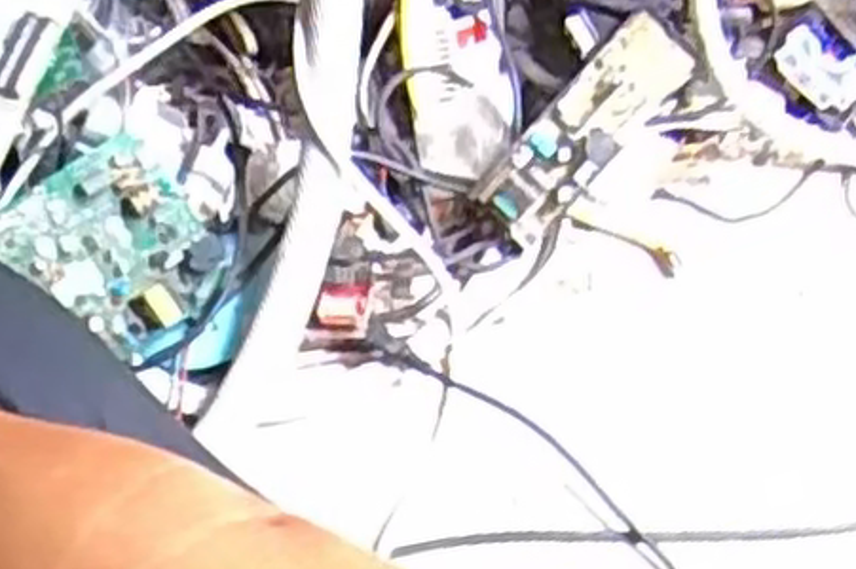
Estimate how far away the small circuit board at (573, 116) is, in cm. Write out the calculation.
Edges: (671, 34), (502, 219)
Actual size ~ 17.5 cm
Apparent size = sqrt((671 - 502)**2 + (219 - 34)**2) = 251 px
Focal length ~ 1260 px
Depth = focal length * actual size / apparent size = 1260 * 17.5 / 251 = 87.8 cm
